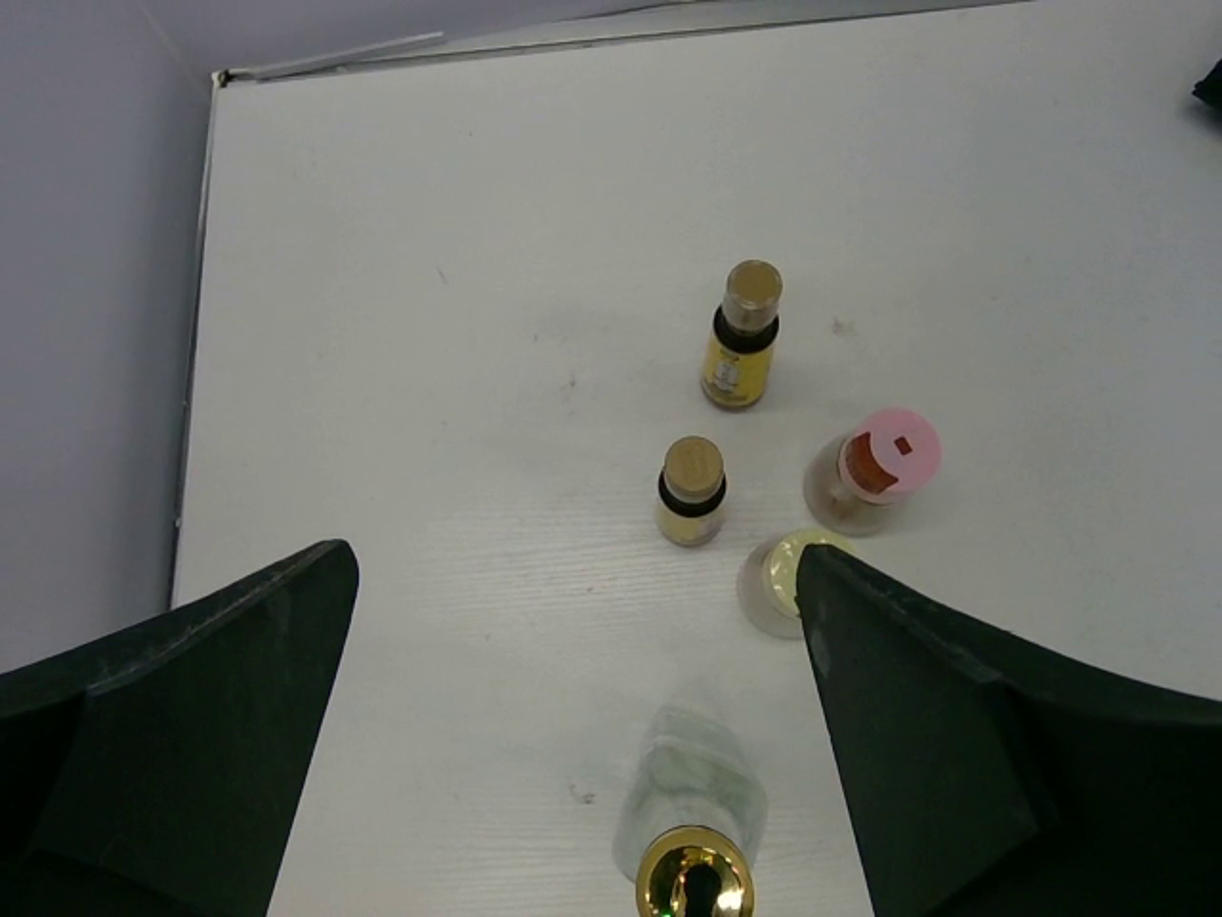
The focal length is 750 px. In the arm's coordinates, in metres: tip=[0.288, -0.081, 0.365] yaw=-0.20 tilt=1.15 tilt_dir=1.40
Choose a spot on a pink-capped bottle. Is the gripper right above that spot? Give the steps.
Pink-capped bottle: at (867, 472)
Going straight down, the gripper lands at: (631, 639)
Gap right in the image ~ 0.129 m
Gap up in the image ~ 0.081 m
Image right, in the arm's axes = (cos(yaw), sin(yaw)) = (cos(-0.20), sin(-0.20)) = (0.980, -0.199)
Image up, in the arm's axes = (-sin(yaw), cos(yaw)) = (0.199, 0.980)
Move = gap right * image right + gap up * image up = 0.129 * (0.980, -0.199) + 0.081 * (0.199, 0.980) = (0.143, 0.054) m
Goal = tip + move = (0.288, -0.081) + (0.143, 0.054) = (0.431, -0.027) m
Length of the move = sqrt(0.143**2 + 0.054**2) = 0.153 m
Lined up (within 0.02 m)? 0.153 >= 0.02, so no
